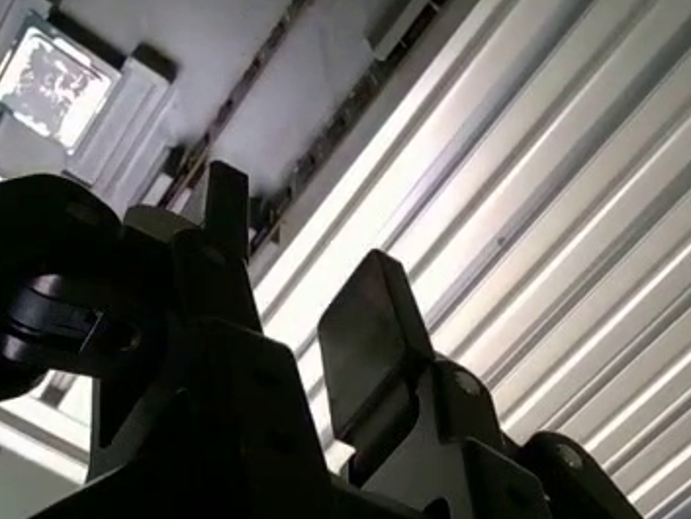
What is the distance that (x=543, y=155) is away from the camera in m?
0.304

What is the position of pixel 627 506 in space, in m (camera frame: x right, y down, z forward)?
(0.039, 0.034, 0.110)

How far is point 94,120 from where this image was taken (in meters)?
0.273

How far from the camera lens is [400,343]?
0.126 metres

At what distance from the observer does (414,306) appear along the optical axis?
0.138m

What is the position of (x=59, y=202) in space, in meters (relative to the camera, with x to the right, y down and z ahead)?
(-0.039, -0.008, 0.104)

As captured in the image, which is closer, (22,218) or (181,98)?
(22,218)

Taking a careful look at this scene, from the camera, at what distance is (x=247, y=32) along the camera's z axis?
27.0 cm

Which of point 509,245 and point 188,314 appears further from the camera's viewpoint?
point 509,245

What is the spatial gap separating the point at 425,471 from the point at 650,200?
24.1 cm

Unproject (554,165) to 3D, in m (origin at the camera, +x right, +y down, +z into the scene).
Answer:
(0.079, -0.036, 0.306)

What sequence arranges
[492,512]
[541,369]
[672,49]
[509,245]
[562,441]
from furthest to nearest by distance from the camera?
[541,369] > [509,245] > [672,49] > [562,441] > [492,512]

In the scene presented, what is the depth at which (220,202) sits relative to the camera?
130 mm

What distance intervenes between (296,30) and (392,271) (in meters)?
0.150

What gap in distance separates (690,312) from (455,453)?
0.272m

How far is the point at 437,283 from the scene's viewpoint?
0.328m

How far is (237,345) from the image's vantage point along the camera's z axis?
0.091 metres

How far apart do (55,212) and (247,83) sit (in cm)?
18.5

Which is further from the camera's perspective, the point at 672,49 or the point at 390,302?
the point at 672,49

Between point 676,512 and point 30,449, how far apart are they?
31.5 centimetres

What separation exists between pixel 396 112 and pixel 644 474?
216 mm

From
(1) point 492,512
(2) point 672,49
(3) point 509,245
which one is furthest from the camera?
(3) point 509,245

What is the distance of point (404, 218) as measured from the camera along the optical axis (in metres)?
0.314
